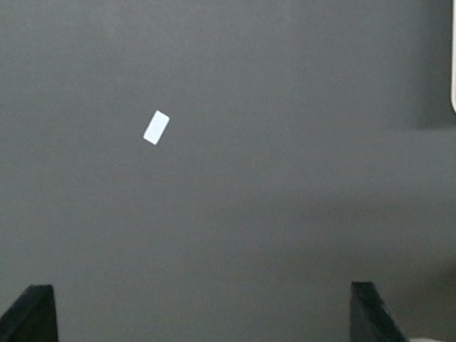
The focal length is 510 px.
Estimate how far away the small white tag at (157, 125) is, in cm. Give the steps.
Real span ≈ 3.9 cm
Edges: (148, 142), (164, 114)
Apparent span = sqrt((164 - 148)^2 + (142 - 114)^2) = 32 px
Depth = focal length * real span / apparent span = 510 * 3.9 / 32 = 62.2 cm
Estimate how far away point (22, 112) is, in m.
0.602
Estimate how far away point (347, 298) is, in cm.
61.6
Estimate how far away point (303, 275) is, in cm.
61.4
